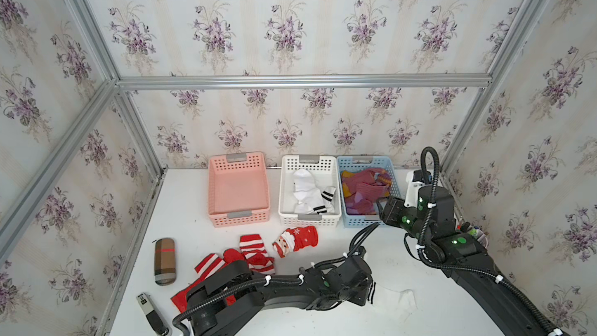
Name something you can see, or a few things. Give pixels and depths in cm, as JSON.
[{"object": "brown plaid glasses case", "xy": [165, 270], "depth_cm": 90.8}]
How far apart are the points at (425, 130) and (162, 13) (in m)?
0.943
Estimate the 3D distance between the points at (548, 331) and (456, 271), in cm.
14.4
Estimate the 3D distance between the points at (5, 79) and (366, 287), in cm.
90.7
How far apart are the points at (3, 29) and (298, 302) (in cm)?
80.1
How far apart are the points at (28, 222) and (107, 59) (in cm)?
52.6
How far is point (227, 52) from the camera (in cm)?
91.9
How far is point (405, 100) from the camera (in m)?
1.056
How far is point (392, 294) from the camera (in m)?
0.890
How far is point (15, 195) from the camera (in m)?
0.623
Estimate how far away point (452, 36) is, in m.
0.899
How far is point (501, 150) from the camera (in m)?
0.946
